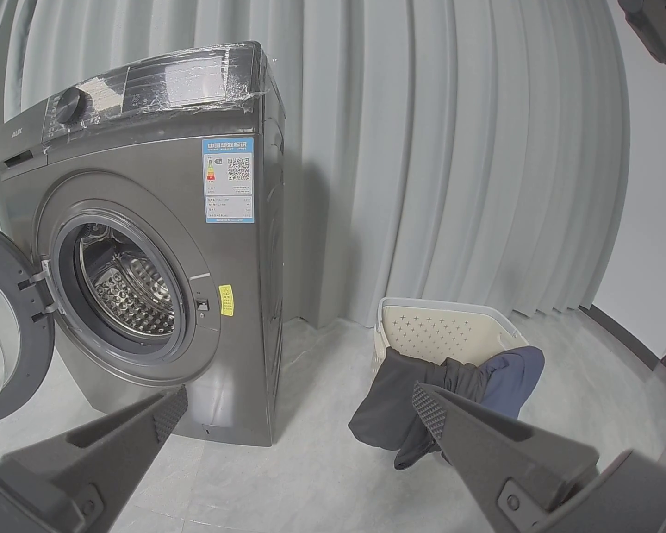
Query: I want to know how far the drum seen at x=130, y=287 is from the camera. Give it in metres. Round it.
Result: 0.58 metres
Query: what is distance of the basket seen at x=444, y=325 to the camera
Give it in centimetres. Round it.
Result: 69 centimetres
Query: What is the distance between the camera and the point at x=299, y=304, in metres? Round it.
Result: 1.07 metres
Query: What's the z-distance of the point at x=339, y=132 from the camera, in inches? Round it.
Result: 30 inches
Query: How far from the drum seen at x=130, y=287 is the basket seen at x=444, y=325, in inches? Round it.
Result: 38 inches
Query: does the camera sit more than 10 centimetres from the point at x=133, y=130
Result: yes
